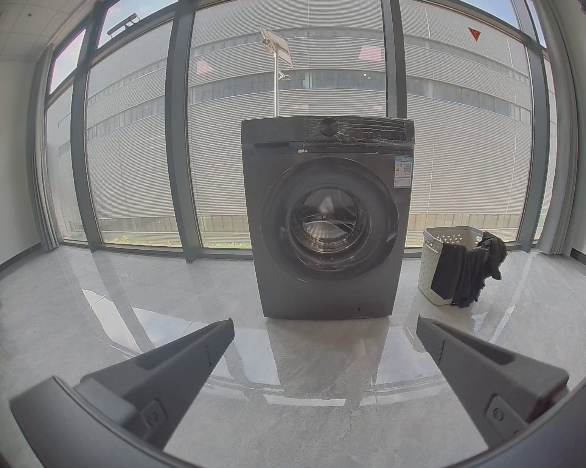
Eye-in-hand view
> For this image, determine the depth of pixel [348, 68]. In centimetres, please. Just the number.
97.8
> For this image, determine the depth of pixel [384, 246]. In centimetres, please. Just the number.
68.4
> For this image, determine the depth of pixel [332, 53]. In centimetres, please. Just the number.
95.4
> For this image, determine the depth of pixel [463, 253]. In centimetres, please. Just the number.
66.4
> For this image, determine the depth of pixel [345, 99]. In centimetres, please. Just the number.
105.6
> For this image, determine the depth of pixel [432, 283]. In centimetres, please. Just the number.
76.4
